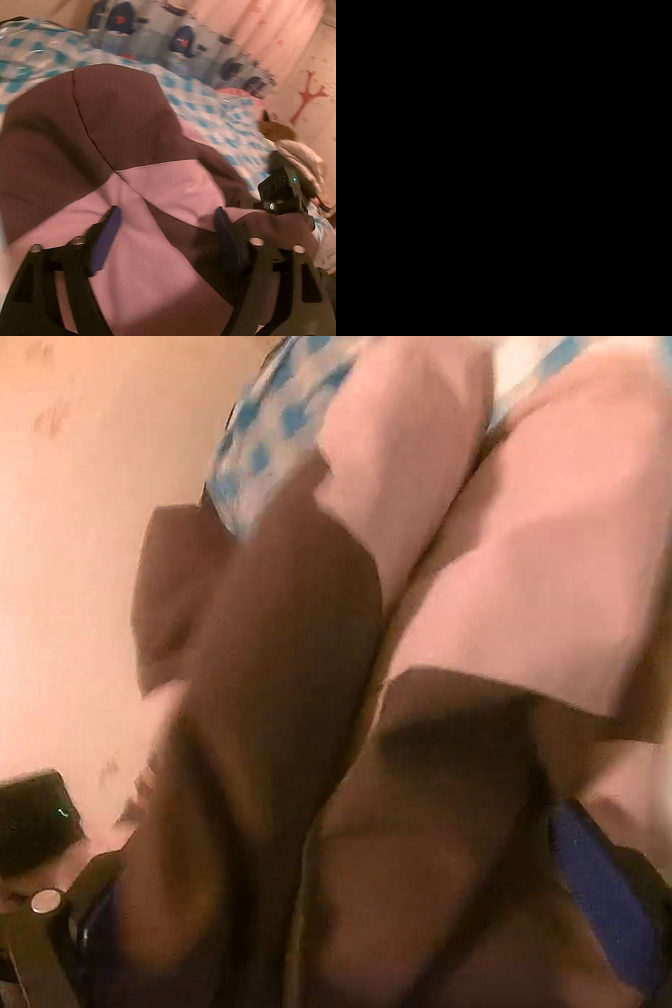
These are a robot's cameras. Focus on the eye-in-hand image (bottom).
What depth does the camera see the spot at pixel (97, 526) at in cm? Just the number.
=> 93.4
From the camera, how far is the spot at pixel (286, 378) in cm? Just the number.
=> 68.6
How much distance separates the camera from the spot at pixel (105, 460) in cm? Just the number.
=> 97.4
